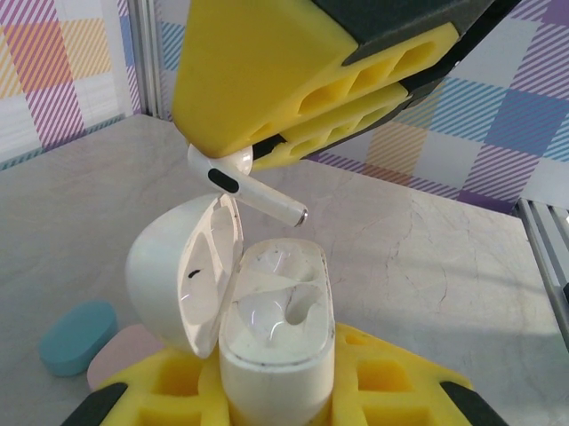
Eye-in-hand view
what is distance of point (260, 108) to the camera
around 6.7cm
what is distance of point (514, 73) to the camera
around 50.5cm
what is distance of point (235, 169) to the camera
around 7.8cm
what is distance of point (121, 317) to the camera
around 31.0cm
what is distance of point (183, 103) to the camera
around 7.4cm
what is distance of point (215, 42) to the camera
around 6.6cm
